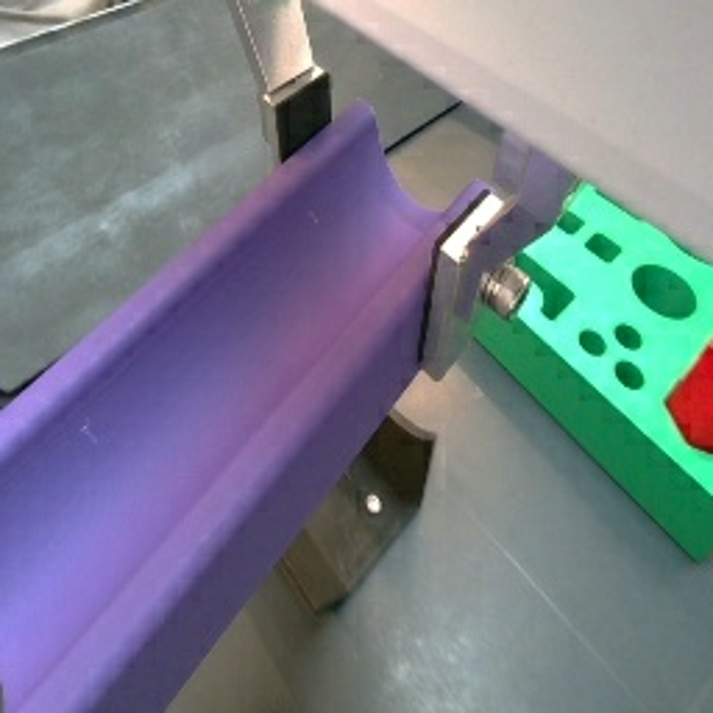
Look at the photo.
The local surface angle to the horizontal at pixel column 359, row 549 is 0 degrees.
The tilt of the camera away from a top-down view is 40 degrees.
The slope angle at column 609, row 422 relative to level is 89 degrees.
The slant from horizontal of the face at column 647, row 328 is 1 degree.
